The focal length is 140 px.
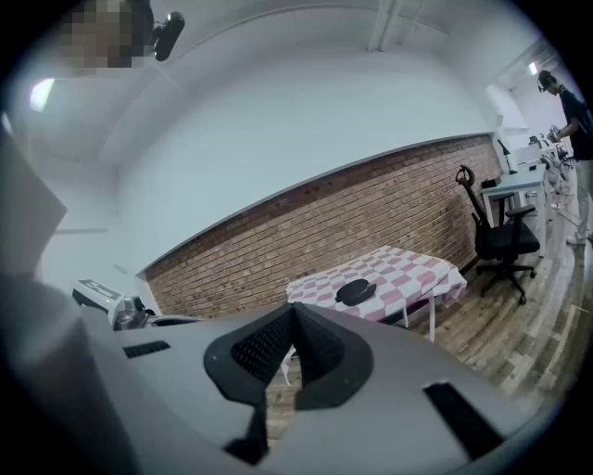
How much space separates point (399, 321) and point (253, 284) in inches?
56.02

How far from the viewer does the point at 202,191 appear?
996 mm

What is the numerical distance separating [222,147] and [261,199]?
576mm

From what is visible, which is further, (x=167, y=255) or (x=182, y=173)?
(x=167, y=255)

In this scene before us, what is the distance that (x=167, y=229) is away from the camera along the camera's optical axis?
1.064 metres

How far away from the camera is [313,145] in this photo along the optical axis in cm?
90.1

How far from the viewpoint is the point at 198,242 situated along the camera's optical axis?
3.890ft

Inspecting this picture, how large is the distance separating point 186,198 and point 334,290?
1.349 m

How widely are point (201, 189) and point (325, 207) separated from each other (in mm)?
1021

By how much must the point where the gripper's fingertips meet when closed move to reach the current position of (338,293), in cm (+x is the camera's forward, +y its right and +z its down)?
(50.3, 19.9, 21.5)

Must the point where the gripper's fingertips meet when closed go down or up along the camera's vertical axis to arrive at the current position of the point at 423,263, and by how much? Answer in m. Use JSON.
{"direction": "down", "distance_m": 0.079}

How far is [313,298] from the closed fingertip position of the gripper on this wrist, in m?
0.687

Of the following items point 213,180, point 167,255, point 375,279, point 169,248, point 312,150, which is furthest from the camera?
point 167,255

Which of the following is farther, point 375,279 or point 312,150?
point 312,150

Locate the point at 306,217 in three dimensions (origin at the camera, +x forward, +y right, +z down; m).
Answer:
(1.072, 0.069, -0.141)

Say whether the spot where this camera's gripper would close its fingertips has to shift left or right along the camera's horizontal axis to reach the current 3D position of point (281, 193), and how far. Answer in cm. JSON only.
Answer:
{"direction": "left", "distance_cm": 10.9}

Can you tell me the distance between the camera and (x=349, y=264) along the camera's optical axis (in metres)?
0.963

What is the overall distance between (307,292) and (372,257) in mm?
507

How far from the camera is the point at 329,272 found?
39.40 inches

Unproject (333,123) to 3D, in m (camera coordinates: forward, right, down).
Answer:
(0.876, 0.270, -0.843)

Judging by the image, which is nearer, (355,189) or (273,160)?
(273,160)

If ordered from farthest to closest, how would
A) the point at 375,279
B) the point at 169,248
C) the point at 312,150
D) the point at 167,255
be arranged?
the point at 167,255 → the point at 169,248 → the point at 312,150 → the point at 375,279

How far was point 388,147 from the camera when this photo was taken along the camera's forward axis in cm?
84.8

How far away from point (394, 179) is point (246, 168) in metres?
1.185

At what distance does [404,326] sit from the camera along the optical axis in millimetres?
965

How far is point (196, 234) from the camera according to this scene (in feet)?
3.404

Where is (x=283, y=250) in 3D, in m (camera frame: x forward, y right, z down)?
(1.102, -0.112, 0.113)
